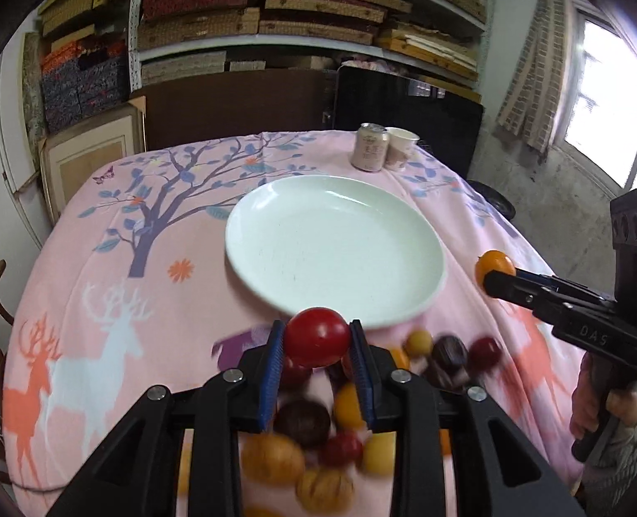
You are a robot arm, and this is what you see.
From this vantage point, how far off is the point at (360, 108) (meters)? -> Around 1.017 meters.
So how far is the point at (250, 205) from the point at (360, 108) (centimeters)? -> Close to 98.4 centimeters.
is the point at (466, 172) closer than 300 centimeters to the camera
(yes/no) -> Yes.
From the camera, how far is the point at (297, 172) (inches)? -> Estimated at 17.4 inches.
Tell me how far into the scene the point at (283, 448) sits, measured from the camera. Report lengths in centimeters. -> It's 12.7 centimeters away.
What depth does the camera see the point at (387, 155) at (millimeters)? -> It's about 494 millimeters away.
